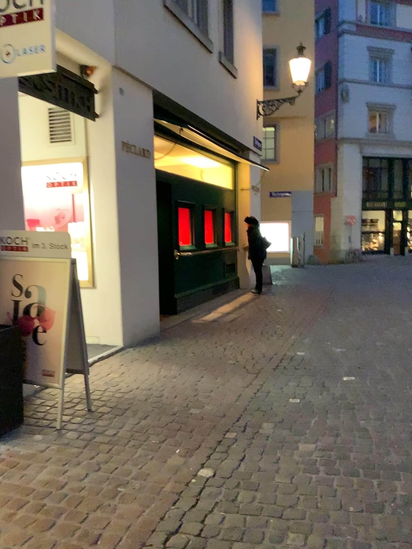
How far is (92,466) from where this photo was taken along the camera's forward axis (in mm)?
2748

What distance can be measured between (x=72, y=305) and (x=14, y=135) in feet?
4.49

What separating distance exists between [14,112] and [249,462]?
9.73 feet

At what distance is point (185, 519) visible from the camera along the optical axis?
2.26 metres

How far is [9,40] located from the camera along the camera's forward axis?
3.16 meters

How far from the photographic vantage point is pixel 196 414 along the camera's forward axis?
352 centimetres

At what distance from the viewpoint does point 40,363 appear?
11.3ft

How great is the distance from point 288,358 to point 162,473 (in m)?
2.42

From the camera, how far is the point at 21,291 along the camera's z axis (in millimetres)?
3451

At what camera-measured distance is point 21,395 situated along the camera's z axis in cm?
350

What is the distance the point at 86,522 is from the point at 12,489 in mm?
515

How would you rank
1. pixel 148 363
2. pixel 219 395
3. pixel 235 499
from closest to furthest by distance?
pixel 235 499, pixel 219 395, pixel 148 363

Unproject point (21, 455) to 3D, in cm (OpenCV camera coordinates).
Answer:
(-109, 107, 287)

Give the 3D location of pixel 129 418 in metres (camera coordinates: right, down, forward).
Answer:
(-0.54, 1.01, 3.43)

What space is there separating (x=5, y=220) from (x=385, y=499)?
10.2ft

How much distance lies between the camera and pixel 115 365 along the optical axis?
4.65 m

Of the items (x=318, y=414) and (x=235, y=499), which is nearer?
(x=235, y=499)

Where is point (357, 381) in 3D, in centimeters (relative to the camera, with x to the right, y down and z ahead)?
(125, 88, 403)

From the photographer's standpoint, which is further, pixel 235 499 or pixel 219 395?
pixel 219 395

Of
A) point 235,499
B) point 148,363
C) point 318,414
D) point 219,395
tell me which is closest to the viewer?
point 235,499

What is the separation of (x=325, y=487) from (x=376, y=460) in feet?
1.35

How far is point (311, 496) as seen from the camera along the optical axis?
2355mm

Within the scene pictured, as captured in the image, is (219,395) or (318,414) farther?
(219,395)
